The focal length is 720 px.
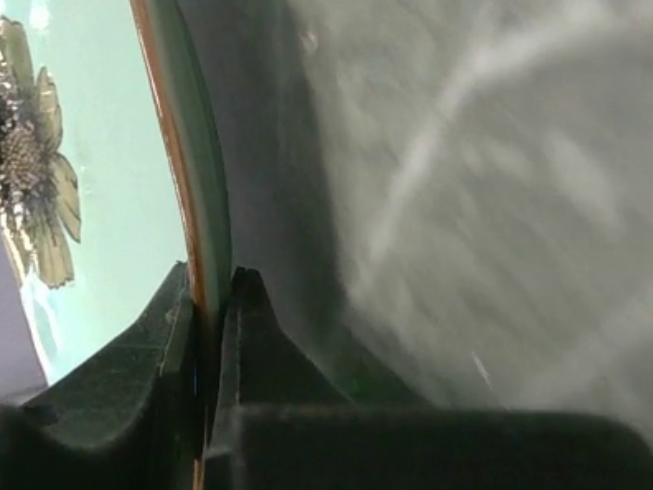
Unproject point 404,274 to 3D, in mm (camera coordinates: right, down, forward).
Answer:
(10, 4, 98)

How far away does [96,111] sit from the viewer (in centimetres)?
19.5

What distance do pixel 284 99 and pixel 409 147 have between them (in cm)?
4.4

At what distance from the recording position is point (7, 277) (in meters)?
0.572

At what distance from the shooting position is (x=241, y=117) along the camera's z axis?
0.515 feet

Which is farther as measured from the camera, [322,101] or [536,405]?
[322,101]

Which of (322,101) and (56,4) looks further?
(56,4)

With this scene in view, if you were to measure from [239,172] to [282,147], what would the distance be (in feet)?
0.123

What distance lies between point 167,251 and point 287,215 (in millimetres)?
54

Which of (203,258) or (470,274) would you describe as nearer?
(470,274)

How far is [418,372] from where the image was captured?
0.332 feet

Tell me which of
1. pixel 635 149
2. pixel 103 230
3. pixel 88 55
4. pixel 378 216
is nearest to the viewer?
pixel 635 149

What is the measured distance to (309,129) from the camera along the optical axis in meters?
0.119

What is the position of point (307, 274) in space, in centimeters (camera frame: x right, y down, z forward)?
(-0.4, 0.5, 13.7)

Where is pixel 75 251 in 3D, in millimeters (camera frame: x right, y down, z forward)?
(-85, 2, 233)

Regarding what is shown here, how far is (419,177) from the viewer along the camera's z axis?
0.088m

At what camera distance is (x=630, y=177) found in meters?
0.057

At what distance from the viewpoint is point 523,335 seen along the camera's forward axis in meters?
0.076

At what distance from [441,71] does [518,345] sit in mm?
30

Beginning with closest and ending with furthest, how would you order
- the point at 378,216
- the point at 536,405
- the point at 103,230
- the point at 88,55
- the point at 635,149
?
the point at 635,149
the point at 536,405
the point at 378,216
the point at 88,55
the point at 103,230

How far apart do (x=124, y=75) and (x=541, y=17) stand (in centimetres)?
13.6

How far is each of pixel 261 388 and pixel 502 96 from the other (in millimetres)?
42

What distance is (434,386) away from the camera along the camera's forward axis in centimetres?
9.8
